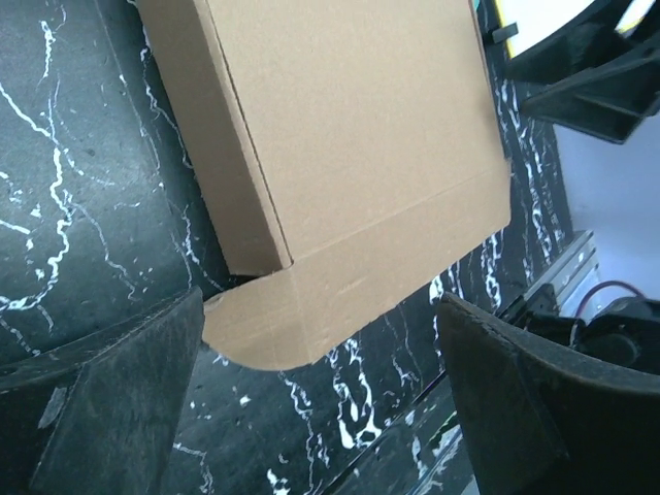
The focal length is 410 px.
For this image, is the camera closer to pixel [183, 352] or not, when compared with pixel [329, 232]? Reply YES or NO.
YES
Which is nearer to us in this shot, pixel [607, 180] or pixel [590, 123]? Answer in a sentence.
It looks like pixel [590, 123] is nearer.
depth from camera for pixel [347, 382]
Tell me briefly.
Around 12.2 in.
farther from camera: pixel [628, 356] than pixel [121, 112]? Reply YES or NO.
YES
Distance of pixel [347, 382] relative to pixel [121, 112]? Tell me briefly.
Roughly 9.3 in.
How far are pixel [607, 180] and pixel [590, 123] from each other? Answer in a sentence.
I'd say 15.2 in.
